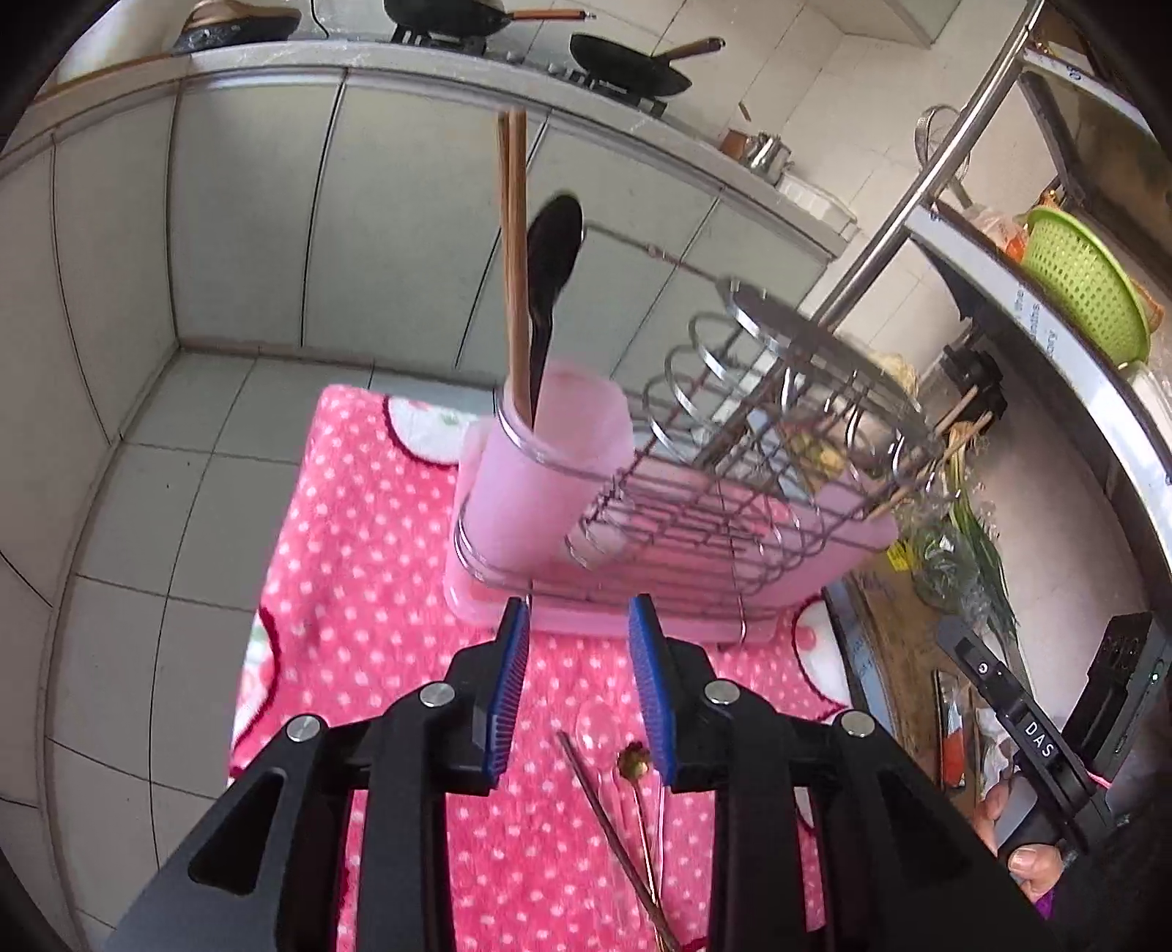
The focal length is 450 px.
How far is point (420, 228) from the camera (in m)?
0.750
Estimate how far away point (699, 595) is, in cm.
32.7
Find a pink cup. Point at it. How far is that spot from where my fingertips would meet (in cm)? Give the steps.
Where the fingertips would meet: at (581, 614), depth ≈ 13.1 cm
Pink cup: at (522, 507), depth ≈ 20.6 cm
Forward = object depth - fingertip depth = 20.6 - 13.1 = 7.5 cm
Right of the fingertips ≈ -2.7 cm
Down from the fingertips ≈ -3.0 cm
Straight-line distance = √(forward² + right² + down²) = √(7.5² + (-2.7)² + (-3.0)²) = 8.5 cm
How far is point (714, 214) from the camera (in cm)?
82.0
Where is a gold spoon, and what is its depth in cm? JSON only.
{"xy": [632, 764], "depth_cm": 26.3}
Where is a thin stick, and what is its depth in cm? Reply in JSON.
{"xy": [608, 831], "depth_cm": 23.0}
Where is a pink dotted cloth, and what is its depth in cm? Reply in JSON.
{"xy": [360, 622], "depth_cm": 25.1}
